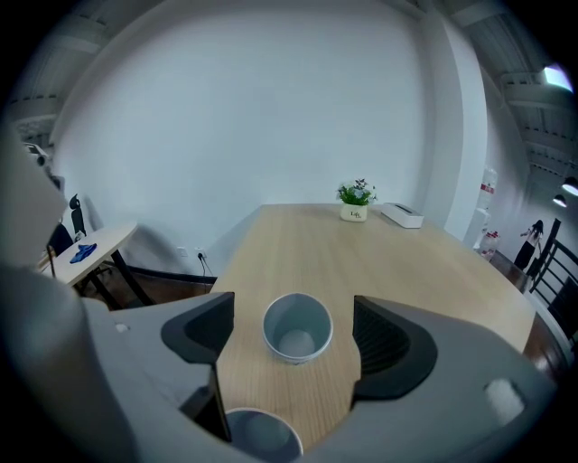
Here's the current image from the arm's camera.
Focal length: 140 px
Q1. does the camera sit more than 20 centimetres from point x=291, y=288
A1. yep

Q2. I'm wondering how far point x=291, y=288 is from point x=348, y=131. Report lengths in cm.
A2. 85.6

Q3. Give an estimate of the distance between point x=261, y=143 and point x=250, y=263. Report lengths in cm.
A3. 67.4

